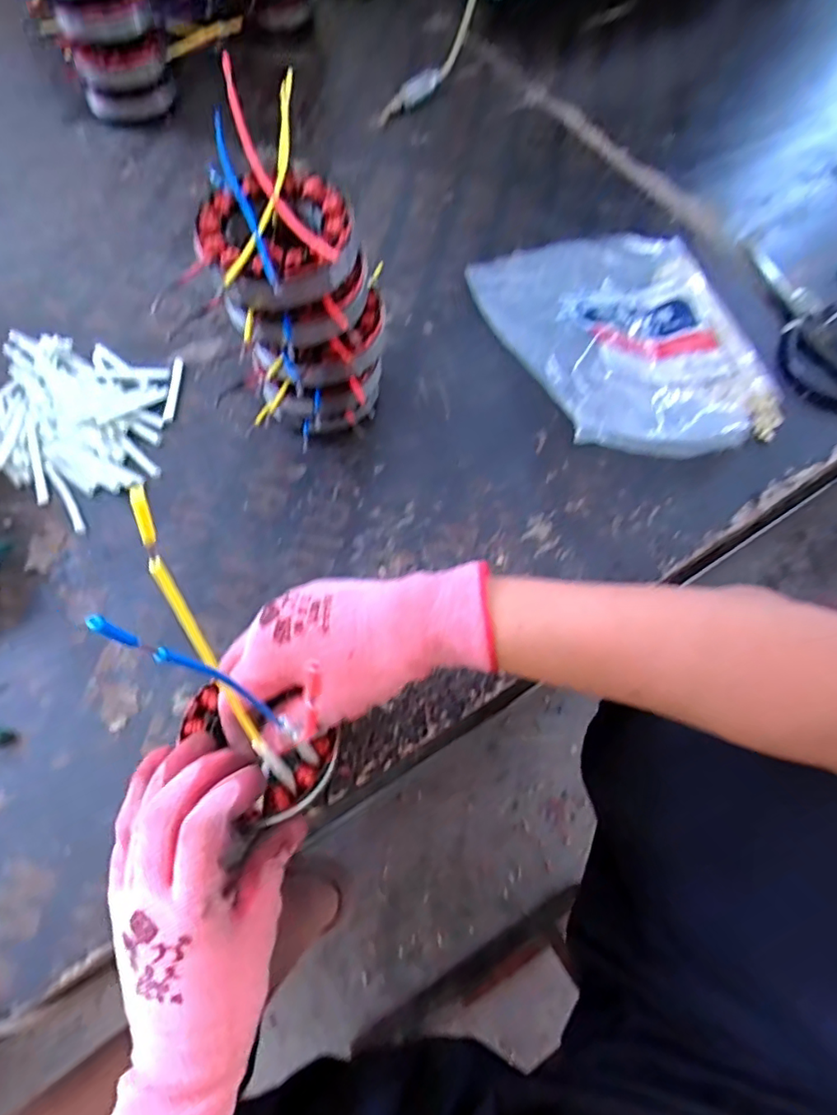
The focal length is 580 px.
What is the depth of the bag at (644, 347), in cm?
48.0
